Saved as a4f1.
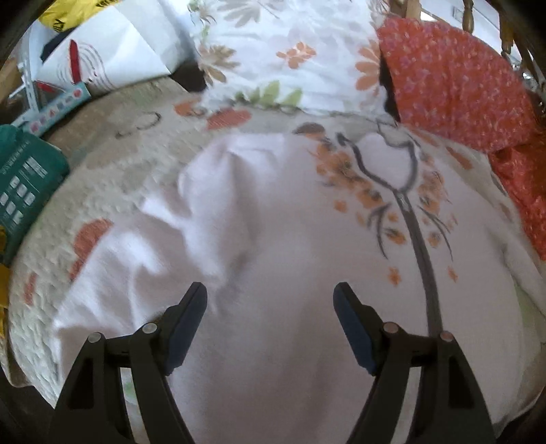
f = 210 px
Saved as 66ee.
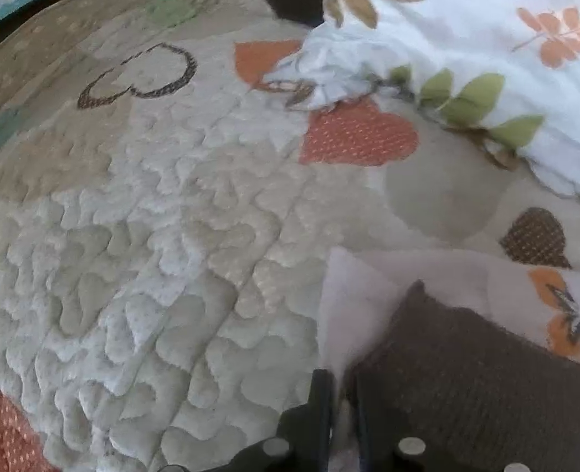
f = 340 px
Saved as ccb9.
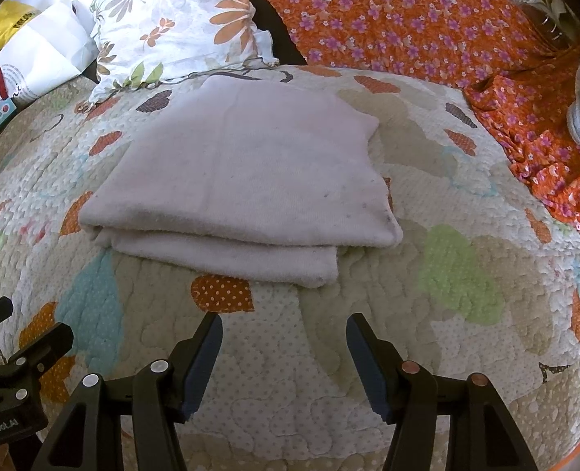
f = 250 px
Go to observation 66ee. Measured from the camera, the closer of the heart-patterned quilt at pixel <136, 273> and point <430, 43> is the heart-patterned quilt at pixel <136, 273>.
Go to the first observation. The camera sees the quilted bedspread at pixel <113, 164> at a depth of 10 in.
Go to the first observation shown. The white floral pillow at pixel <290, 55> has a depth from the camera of 12 in.
